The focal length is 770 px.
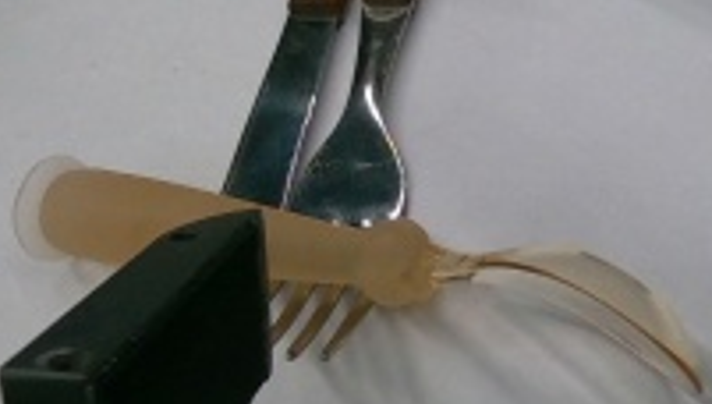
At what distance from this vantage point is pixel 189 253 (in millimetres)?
81

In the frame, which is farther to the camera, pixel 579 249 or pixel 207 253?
pixel 579 249

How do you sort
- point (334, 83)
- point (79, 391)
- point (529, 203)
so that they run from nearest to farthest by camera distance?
1. point (79, 391)
2. point (529, 203)
3. point (334, 83)

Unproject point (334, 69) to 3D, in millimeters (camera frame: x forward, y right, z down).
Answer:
(186, -4, -31)

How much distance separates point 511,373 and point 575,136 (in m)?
0.056

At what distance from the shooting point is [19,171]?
18.8 centimetres

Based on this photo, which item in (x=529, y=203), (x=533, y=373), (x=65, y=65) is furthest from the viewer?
(x=65, y=65)

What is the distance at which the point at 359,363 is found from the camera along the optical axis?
0.460ft

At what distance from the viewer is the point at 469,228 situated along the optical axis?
15.2 centimetres

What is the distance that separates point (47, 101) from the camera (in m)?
0.202

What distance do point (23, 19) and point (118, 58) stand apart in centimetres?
3.7

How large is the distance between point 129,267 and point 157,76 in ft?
0.421

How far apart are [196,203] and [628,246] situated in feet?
0.266

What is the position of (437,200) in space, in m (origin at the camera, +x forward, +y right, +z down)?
(0.158, 0.017, 0.000)

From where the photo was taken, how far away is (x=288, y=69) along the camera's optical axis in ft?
0.606

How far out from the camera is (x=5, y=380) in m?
0.063

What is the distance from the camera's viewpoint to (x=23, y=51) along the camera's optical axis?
8.54 inches

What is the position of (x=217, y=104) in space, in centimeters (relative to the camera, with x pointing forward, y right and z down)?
(18.9, -3.1, -2.3)

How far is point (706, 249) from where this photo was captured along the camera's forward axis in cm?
13.8

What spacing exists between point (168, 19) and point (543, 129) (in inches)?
4.20

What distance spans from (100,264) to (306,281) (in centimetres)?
5.0

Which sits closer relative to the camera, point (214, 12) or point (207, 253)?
point (207, 253)
